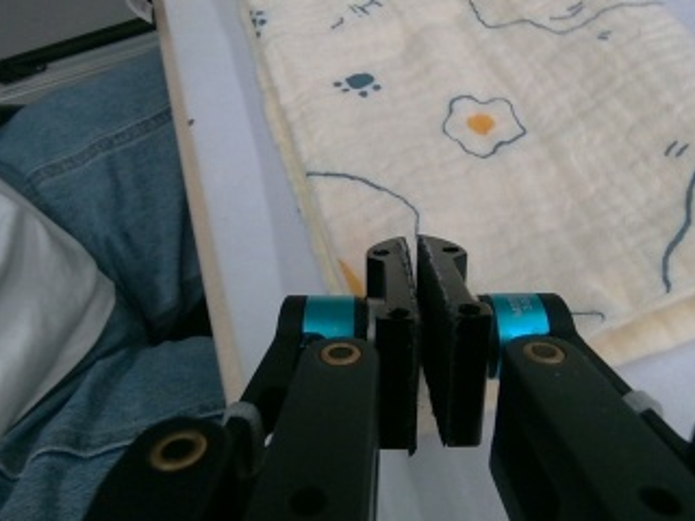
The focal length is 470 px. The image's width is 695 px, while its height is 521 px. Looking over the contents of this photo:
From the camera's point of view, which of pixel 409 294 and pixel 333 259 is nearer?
pixel 409 294

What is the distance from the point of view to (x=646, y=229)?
0.438 feet

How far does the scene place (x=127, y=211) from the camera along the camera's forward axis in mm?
323

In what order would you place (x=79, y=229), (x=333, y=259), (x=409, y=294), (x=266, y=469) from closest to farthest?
(x=266, y=469)
(x=409, y=294)
(x=333, y=259)
(x=79, y=229)

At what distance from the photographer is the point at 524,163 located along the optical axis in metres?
0.15

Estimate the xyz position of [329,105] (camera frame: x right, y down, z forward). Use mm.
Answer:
(-7, -60, 181)

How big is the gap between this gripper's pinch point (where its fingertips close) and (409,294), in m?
0.03

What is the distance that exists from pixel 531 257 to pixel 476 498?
0.07 meters

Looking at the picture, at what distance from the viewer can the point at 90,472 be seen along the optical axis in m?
0.21

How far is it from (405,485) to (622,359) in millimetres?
64

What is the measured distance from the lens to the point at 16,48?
1.35 metres

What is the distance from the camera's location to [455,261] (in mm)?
94

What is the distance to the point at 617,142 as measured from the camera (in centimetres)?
14.9

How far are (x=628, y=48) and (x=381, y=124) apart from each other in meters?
0.09

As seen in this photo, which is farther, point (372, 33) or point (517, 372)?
point (372, 33)

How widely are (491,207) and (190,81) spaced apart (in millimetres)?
142

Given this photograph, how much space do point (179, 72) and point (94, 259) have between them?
0.16 m

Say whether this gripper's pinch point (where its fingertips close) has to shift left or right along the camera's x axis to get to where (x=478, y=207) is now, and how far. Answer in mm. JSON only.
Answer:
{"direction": "right", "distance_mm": 29}

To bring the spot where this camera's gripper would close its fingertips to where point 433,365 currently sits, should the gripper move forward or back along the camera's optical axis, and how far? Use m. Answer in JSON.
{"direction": "back", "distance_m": 0.026}

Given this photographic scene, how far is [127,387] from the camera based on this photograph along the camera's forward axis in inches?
10.07

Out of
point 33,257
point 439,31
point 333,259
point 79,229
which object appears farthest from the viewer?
point 79,229

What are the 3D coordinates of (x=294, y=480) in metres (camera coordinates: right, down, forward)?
(-0.005, 0.023, 0.048)

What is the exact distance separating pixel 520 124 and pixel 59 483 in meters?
0.24

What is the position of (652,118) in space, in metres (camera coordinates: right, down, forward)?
(0.100, -0.047, 0.151)

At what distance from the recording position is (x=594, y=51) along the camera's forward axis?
0.17 meters

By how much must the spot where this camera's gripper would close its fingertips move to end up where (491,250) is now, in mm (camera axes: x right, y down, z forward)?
(31, -9, 28)
